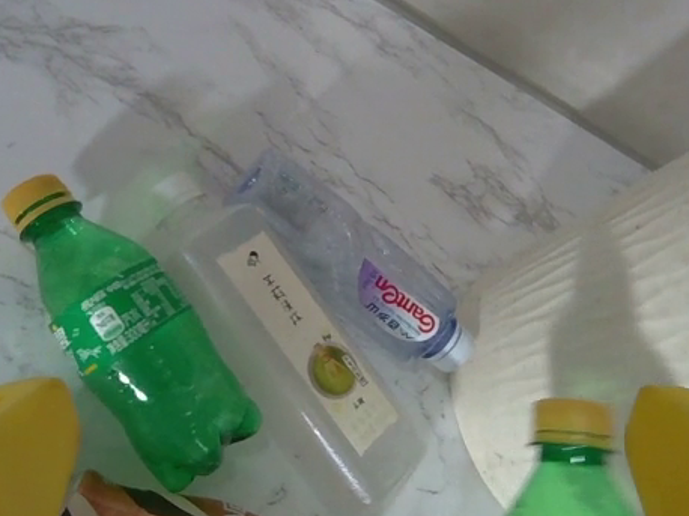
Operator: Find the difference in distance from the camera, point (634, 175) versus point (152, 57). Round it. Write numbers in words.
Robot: Twenty-eight centimetres.
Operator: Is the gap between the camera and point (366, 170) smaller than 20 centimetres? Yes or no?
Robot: No.
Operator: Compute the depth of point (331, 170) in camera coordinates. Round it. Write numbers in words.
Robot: Forty-three centimetres.
